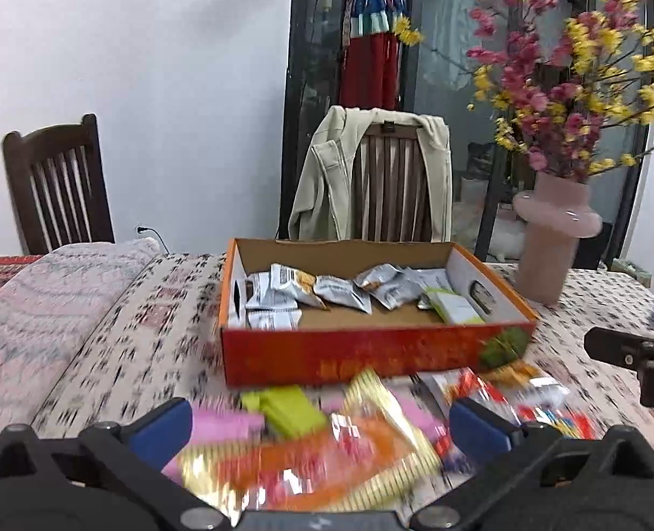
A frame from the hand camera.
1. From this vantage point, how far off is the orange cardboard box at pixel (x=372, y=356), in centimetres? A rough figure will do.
35 cm
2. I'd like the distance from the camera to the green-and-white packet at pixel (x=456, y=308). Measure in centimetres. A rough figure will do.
47 cm
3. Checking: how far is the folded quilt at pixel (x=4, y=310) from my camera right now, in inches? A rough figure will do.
15 in
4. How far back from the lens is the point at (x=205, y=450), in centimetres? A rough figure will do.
24 cm
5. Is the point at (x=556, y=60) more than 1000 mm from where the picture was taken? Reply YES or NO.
NO
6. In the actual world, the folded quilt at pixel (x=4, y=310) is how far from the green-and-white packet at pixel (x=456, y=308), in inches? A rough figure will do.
22 in
